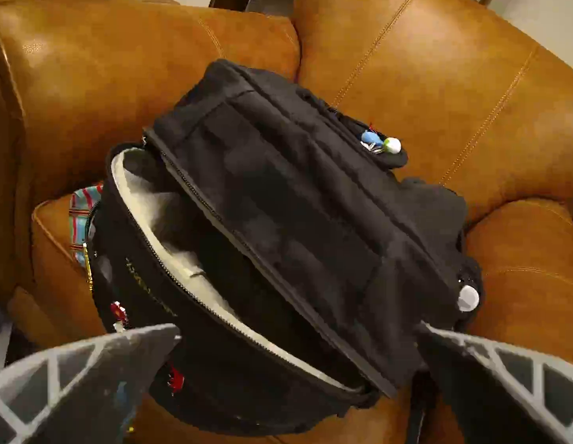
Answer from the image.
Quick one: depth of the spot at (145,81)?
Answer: ~0.516 m.
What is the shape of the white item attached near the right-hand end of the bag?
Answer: Round, like a disc
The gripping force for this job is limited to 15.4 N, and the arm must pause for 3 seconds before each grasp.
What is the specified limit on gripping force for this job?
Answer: 15.4 N
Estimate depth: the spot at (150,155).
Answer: ~0.280 m.
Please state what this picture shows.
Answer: The picture shows a dark bag lying partly open on a brown, leather-like seat, with the tips of a gripper visible at the lower edges.
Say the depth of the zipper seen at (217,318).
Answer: ~0.214 m.
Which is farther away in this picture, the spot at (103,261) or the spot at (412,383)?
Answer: The spot at (412,383).
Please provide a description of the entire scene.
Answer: A black bag with a pale lining rests on a brown, leather-like armchair or sofa, and its large compartment is unzipped. Small colourful decorations are attached to the bag, and a piece of striped, multicoloured fabric is visible beside it on the left. Two dark gripper fingers with grey lattice patterns extend into the view from the lower corners.
